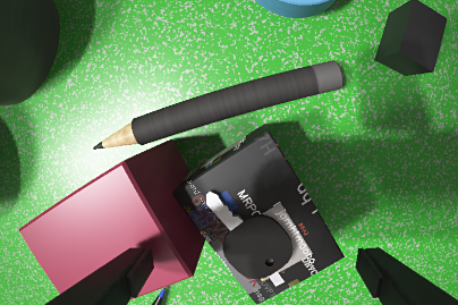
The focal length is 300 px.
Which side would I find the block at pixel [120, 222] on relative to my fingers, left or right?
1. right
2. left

2

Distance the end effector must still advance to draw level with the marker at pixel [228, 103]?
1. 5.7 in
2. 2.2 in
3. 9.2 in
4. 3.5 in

2

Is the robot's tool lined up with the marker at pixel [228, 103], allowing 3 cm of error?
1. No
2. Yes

1

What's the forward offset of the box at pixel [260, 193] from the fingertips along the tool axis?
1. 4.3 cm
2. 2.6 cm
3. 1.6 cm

2

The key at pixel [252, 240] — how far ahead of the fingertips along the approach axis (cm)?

2.3 cm

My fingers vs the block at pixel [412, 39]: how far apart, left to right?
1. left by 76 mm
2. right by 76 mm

2

